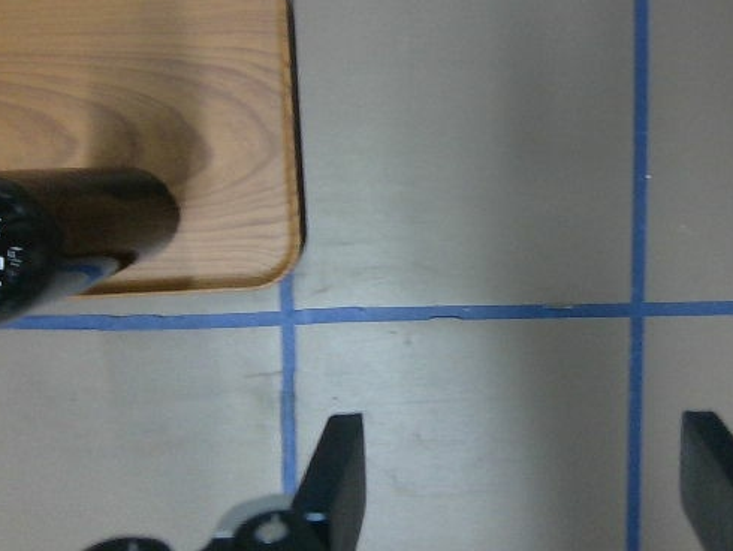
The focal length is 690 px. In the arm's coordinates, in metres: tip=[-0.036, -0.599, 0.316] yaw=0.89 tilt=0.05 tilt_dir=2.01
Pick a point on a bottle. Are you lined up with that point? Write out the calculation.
Bottle: pixel (65, 228)
Where the gripper would land: (475, 249)
Error right in the picture: about -0.205 m
Error up in the picture: about 0.031 m
Picture right, in the arm's axes = (cos(yaw), sin(yaw)) = (cos(0.89), sin(0.89)) = (0.629, 0.777)
Picture up, in the arm's axes = (-sin(yaw), cos(yaw)) = (-0.777, 0.629)
Move = error right * picture right + error up * picture up = -0.205 * (0.629, 0.777) + 0.031 * (-0.777, 0.629) = (-0.153, -0.140) m
Goal = tip + move = (-0.036, -0.599) + (-0.153, -0.140) = (-0.189, -0.739) m
Distance to move = sqrt((-0.153)^2 + (-0.140)^2) = 0.207 m
Lined up (within 0.02 m)? 0.207 >= 0.02, so no
